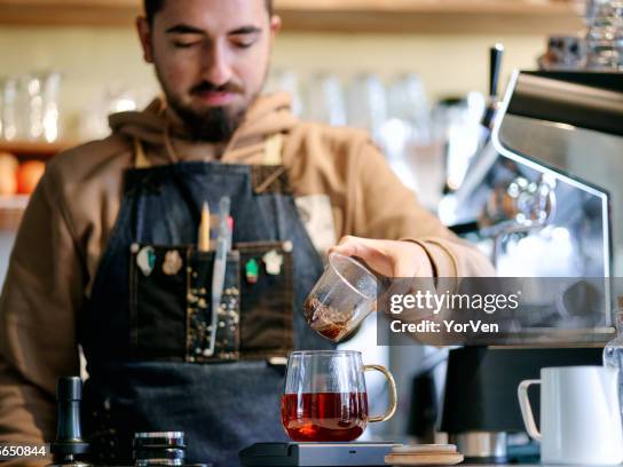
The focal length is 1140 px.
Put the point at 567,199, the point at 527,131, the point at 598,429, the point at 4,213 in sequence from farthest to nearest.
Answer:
the point at 4,213, the point at 567,199, the point at 527,131, the point at 598,429

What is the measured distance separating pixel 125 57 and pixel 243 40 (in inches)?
75.9

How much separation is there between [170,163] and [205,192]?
0.09 meters

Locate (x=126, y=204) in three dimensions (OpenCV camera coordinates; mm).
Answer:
(-319, -50, 1962)

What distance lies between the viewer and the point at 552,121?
1.39 metres

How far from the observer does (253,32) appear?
1.91 meters

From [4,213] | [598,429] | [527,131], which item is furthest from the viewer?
[4,213]

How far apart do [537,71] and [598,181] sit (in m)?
0.16

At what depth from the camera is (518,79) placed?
1416mm

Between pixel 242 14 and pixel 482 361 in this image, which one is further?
pixel 242 14

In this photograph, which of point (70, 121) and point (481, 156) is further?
point (70, 121)

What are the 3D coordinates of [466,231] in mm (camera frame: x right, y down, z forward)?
(272, -3, 1993)

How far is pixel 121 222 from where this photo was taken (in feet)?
6.37

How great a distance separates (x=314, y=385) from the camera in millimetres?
1215

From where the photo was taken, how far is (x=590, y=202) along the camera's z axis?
5.50 feet

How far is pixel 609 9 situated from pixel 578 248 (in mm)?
371

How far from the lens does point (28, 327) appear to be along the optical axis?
1.90 meters

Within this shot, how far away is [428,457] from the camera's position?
3.46 feet

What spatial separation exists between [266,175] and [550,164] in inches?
27.4

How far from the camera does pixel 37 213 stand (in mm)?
1992

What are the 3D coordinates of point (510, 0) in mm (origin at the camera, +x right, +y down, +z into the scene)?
(629, -738, 3604)

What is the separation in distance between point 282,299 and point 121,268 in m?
0.28

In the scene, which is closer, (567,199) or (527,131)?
(527,131)
